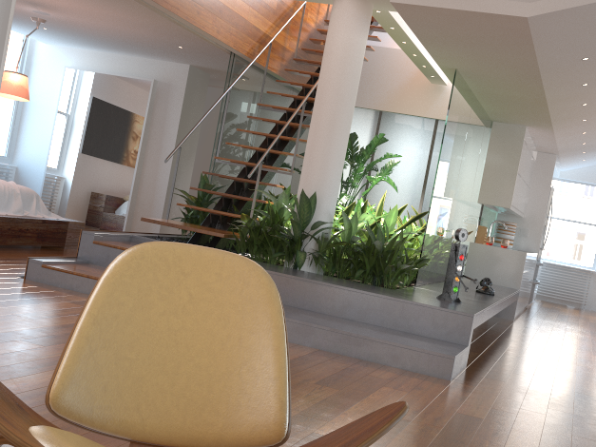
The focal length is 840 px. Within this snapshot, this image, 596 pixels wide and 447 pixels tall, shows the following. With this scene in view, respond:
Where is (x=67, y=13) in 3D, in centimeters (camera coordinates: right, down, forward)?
(-233, -213, 869)

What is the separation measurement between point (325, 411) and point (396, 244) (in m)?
2.84

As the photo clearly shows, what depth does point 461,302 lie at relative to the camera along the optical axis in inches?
250

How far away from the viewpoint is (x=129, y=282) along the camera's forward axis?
2101mm

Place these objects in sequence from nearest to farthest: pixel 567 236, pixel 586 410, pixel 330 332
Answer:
pixel 586 410 → pixel 330 332 → pixel 567 236

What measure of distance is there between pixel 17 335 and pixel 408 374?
224cm

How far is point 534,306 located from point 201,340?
11292 mm

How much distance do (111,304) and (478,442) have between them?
2.19 m

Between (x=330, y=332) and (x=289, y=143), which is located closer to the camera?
(x=330, y=332)

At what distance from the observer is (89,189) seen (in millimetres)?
10938

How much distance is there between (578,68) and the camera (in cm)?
666

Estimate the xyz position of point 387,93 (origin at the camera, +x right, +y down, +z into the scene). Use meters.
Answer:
(1.16, -1.69, 10.93)

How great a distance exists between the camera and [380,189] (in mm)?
11000

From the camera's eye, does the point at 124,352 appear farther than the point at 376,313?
No

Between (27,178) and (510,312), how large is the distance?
21.4 feet

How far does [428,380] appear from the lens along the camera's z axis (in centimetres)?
496

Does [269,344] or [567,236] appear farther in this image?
[567,236]

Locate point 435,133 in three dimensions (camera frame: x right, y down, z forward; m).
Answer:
(1.78, -1.16, 10.79)

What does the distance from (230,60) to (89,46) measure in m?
2.88

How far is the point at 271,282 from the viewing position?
217cm

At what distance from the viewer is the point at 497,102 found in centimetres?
848

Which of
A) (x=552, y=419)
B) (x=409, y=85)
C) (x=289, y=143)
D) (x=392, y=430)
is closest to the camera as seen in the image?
(x=392, y=430)

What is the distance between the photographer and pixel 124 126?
35.5 ft
